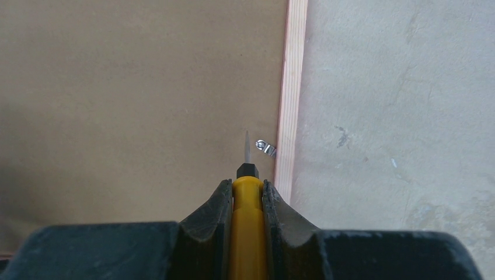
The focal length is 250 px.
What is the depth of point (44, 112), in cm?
20.5
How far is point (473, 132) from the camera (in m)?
0.23
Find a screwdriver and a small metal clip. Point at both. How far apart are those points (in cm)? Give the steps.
Screwdriver: at (248, 242), depth ≈ 9.6 cm
Small metal clip: at (263, 146), depth ≈ 21.4 cm
Offset across the image ≈ 3.7 cm
Depth offset = 21.4 - 9.6 = 11.8 cm
Total distance = sqrt(offset across the image^2 + depth offset^2) = sqrt(3.7^2 + 11.8^2) = 12.4 cm
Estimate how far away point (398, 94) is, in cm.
22.0
